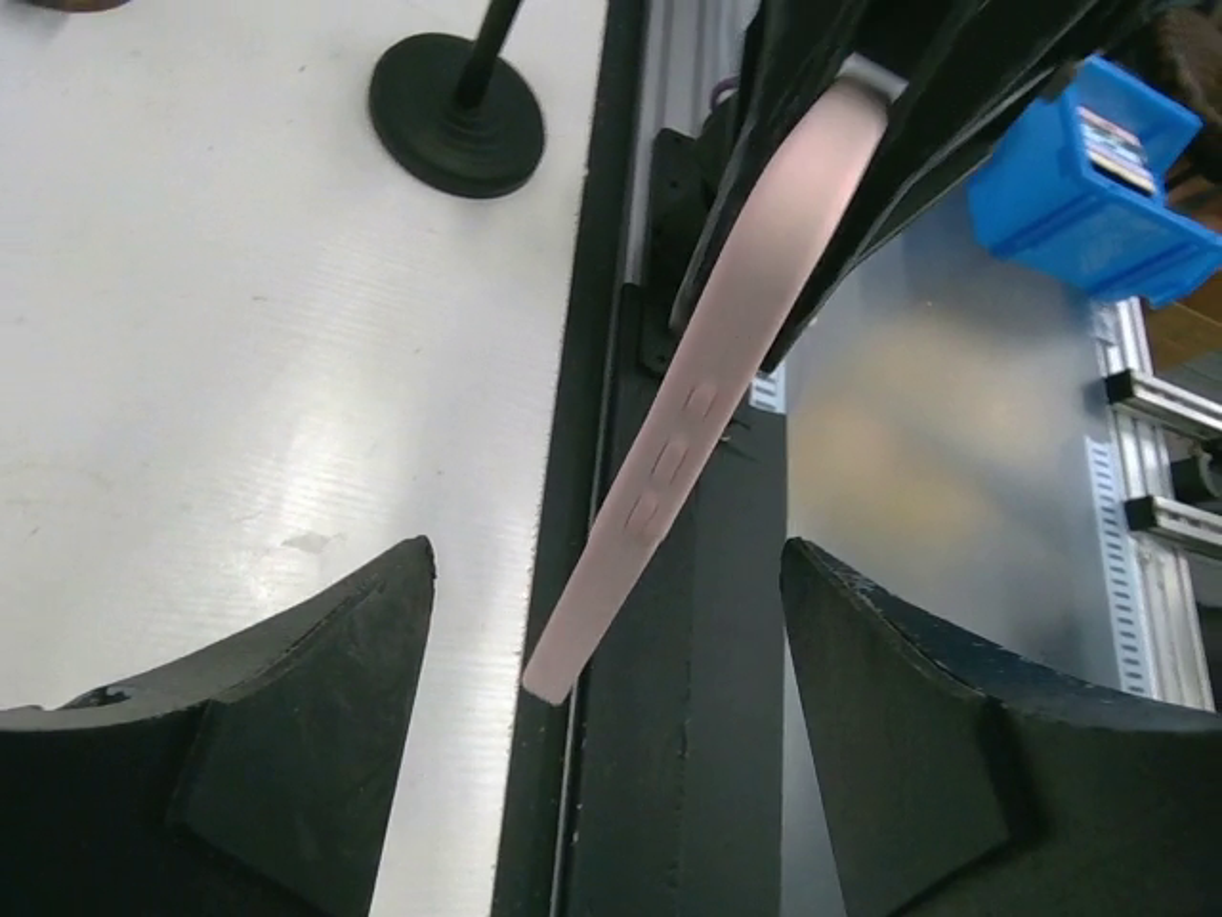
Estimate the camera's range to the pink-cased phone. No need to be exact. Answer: 10 centimeters.
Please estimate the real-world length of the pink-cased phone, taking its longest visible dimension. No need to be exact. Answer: 14 centimeters.
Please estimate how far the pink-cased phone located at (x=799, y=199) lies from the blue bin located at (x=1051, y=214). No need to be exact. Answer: 67 centimeters.
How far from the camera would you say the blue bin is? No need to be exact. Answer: 64 centimeters.
